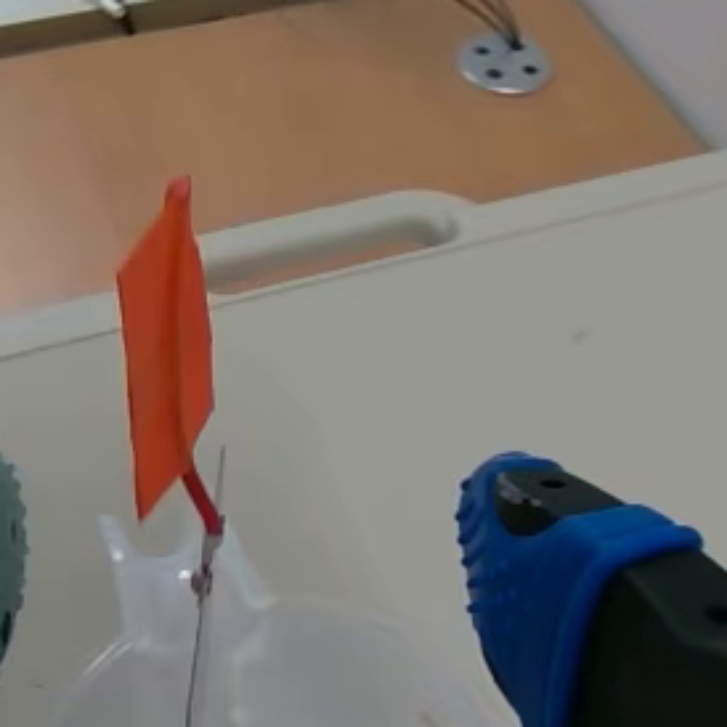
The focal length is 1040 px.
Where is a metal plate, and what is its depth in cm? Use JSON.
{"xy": [516, 72], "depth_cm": 79.7}
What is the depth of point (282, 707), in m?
0.241
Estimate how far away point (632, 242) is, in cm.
39.9
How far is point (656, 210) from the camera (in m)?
0.409
